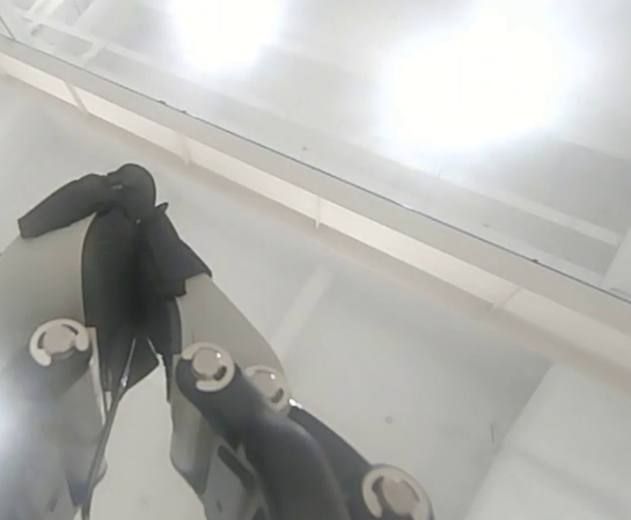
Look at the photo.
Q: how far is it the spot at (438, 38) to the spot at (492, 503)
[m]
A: 3.05 m
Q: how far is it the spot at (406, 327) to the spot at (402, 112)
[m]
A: 1.49 m
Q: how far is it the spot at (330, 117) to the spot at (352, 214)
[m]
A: 0.75 m
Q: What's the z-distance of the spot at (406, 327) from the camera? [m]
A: 4.05 m
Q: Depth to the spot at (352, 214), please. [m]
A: 3.79 m
